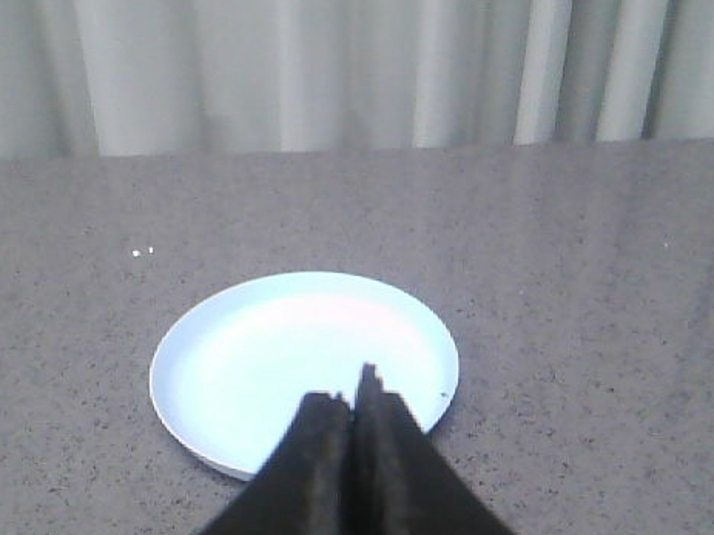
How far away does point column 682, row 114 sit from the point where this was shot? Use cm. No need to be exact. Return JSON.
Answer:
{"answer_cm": 79}
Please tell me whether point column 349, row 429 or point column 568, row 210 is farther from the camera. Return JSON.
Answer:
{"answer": "point column 568, row 210"}
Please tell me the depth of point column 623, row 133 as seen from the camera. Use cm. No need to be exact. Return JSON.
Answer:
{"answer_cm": 78}
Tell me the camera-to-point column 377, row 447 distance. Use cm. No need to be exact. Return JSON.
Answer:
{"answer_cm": 10}
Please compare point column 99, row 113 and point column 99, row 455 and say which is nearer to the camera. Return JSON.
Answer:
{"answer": "point column 99, row 455"}
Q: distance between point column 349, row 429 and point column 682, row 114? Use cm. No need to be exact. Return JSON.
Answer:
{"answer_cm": 78}
